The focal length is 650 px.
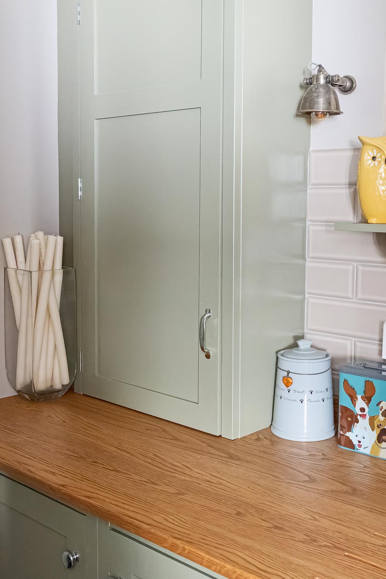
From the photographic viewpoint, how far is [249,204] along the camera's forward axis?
5.06 ft

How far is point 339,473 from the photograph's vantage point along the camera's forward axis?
4.62 ft

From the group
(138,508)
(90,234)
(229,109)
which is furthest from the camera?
(90,234)

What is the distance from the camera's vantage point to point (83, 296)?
1892 millimetres

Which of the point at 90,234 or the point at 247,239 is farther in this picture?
the point at 90,234

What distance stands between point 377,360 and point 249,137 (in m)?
0.65

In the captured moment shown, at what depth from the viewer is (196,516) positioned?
3.98ft

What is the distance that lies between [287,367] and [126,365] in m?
0.45

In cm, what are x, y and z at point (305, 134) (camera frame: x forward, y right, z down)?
(170, 30, -41)

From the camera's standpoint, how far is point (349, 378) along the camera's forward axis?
1.53m

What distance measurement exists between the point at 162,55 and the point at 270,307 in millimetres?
689

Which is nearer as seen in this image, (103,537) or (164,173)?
(103,537)

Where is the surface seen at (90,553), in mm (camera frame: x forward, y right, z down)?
(1351, -211, 542)

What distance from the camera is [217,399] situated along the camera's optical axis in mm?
1585

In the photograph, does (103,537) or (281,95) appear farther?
(281,95)

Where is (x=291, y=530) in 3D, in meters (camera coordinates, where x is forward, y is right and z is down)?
(1.17, 0.17, 0.42)

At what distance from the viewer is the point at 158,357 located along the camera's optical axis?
67.4 inches

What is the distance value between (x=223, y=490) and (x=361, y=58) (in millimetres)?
1077

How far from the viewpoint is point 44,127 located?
6.51 feet

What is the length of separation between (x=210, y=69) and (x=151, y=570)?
1.08 meters

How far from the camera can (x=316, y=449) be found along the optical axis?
1.54 meters

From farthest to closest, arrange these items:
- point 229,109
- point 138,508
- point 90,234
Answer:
point 90,234 → point 229,109 → point 138,508

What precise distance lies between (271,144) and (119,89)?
17.8 inches
